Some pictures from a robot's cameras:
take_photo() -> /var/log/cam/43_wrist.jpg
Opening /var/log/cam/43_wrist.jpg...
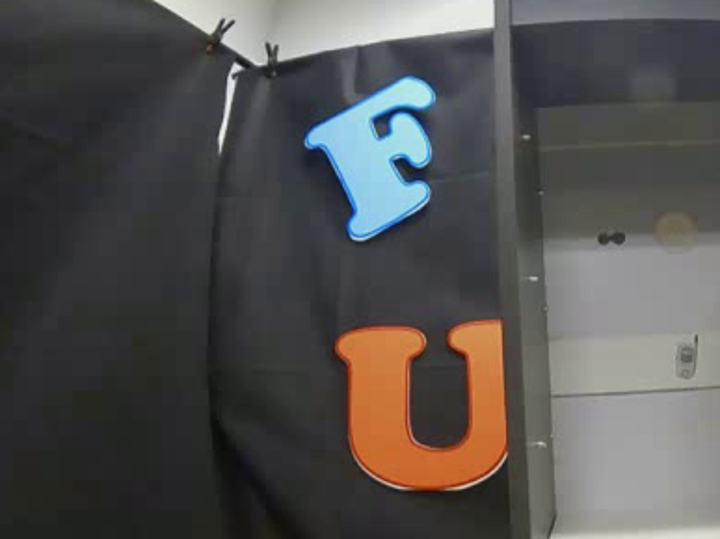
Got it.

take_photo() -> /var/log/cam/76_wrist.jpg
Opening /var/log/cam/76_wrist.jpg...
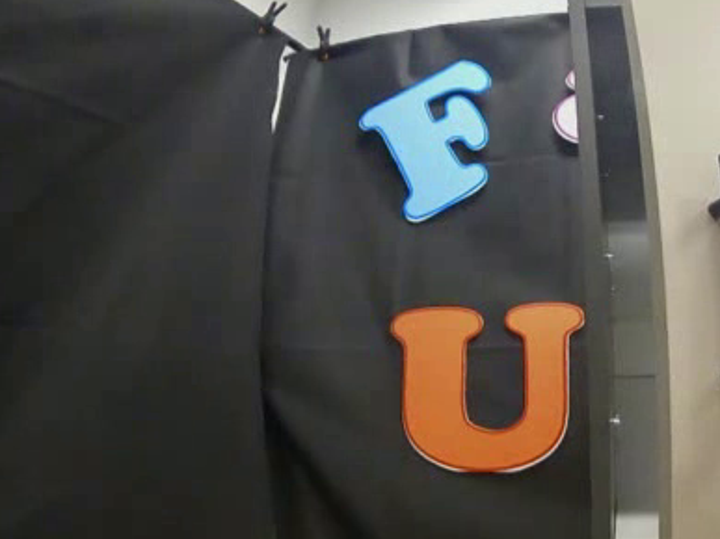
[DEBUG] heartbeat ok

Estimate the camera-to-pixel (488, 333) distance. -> 34.6 inches
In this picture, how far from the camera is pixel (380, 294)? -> 39.2 inches
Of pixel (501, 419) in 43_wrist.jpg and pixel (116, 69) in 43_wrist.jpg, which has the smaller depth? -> pixel (501, 419) in 43_wrist.jpg
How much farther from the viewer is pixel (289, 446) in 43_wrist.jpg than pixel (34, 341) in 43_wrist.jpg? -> 5.3 inches
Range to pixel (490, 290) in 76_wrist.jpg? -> 35.8 inches
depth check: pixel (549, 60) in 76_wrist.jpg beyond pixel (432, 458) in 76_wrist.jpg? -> yes
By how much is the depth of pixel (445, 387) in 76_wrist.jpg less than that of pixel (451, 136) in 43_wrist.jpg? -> 7.4 inches
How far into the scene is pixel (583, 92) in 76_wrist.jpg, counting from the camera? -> 18.0 inches
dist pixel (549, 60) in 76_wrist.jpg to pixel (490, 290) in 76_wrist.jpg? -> 21.8 inches
